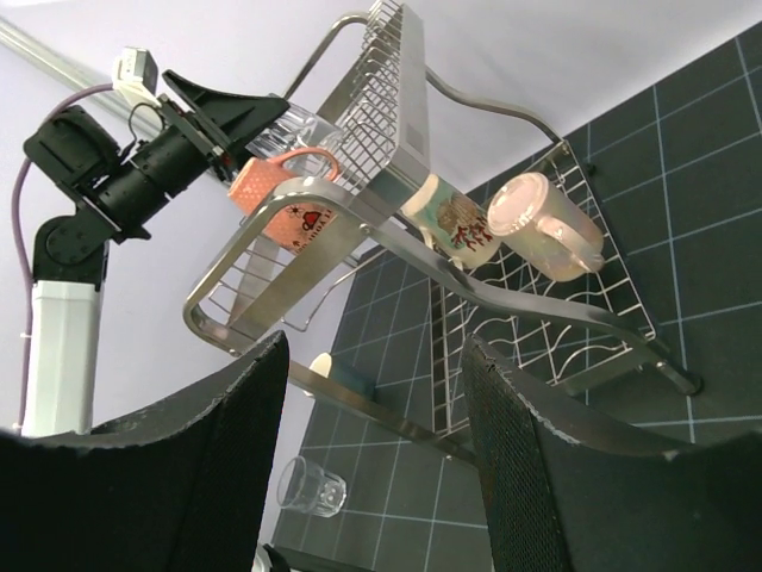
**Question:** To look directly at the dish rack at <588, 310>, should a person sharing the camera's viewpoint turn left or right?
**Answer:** right

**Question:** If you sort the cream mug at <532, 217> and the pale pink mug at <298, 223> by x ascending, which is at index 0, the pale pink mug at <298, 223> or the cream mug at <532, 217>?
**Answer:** the pale pink mug

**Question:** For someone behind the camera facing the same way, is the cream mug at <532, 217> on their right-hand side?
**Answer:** yes

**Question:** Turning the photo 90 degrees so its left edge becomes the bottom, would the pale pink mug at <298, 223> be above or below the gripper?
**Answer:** below

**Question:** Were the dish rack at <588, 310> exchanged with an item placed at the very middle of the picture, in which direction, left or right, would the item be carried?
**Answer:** right

